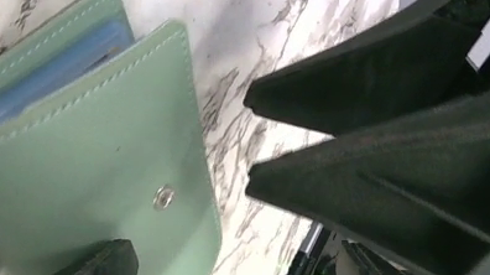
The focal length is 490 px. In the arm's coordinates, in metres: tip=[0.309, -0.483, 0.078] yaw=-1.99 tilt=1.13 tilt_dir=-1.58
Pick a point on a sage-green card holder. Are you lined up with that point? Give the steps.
Sage-green card holder: pixel (99, 161)
Going straight down, the gripper lands at: (151, 227)
Gap right in the picture ≈ -0.019 m
Gap up in the picture ≈ 0.032 m
Picture right, in the arm's axes = (cos(yaw), sin(yaw)) = (cos(-1.99), sin(-1.99)) = (-0.407, -0.913)
Picture up, in the arm's axes = (-sin(yaw), cos(yaw)) = (0.913, -0.407)
Move = gap right · picture right + gap up · picture up = -0.019 · (-0.407, -0.913) + 0.032 · (0.913, -0.407) = (0.037, 0.004) m
Target = tip + move = (0.309, -0.483) + (0.037, 0.004) = (0.346, -0.479) m
Length of the move = √(0.037² + 0.004²) = 0.037 m
Lined up (within 0.02 m)? 0.037 ≥ 0.02, so no
